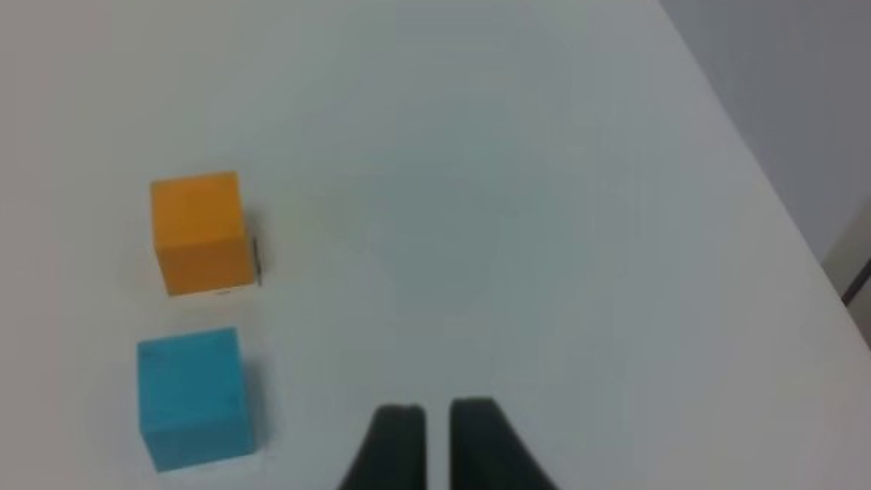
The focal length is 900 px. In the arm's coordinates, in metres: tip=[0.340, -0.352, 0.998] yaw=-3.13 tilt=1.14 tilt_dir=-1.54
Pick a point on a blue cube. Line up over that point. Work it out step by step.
Blue cube: at (193, 403)
Going straight down, the gripper lands: below the image
Error right in the image: about -0.082 m
Error up in the image: about 0.131 m
Image right, in the arm's axes = (cos(yaw), sin(yaw)) = (cos(-3.13), sin(-3.13)) = (-1.000, -0.012)
Image up, in the arm's axes = (-sin(yaw), cos(yaw)) = (0.012, -1.000)
Move = error right * image right + error up * image up = -0.082 * (-1.000, -0.012) + 0.131 * (0.012, -1.000) = (0.084, -0.130) m
Target = tip + move = (0.340, -0.352) + (0.084, -0.130) = (0.424, -0.482) m
Length of the move = sqrt(0.084^2 + (-0.130)^2) = 0.155 m
Lined up to begin with (within 0.02 m)? 0.155 >= 0.02, so no
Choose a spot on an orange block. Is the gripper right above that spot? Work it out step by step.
Orange block: at (199, 239)
Going straight down, the gripper lands: below the image
Error right in the image: about -0.090 m
Error up in the image: about 0.213 m
Image right, in the arm's axes = (cos(yaw), sin(yaw)) = (cos(-3.13), sin(-3.13)) = (-1.000, -0.012)
Image up, in the arm's axes = (-sin(yaw), cos(yaw)) = (0.012, -1.000)
Move = error right * image right + error up * image up = -0.090 * (-1.000, -0.012) + 0.213 * (0.012, -1.000) = (0.093, -0.212) m
Target = tip + move = (0.340, -0.352) + (0.093, -0.212) = (0.433, -0.564) m
Length of the move = sqrt(0.093^2 + (-0.212)^2) = 0.232 m
Lined up (within 0.02 m)? 0.232 >= 0.02, so no
